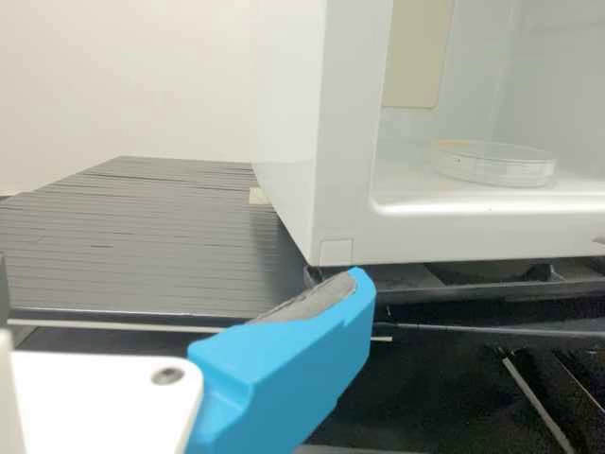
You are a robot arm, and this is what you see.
A straight line from the point at column 136, row 145 to the petri dish near column 493, row 165 would be 735 mm long.
The camera's distance to the petri dish near column 493, row 165 comes out to 312 mm.
Between the point at column 505, row 61 and the point at column 164, row 33, the one that comes first in depth is the point at column 505, row 61.
Relative to the camera, the point at column 21, row 171 sits at a depth of 878 mm.
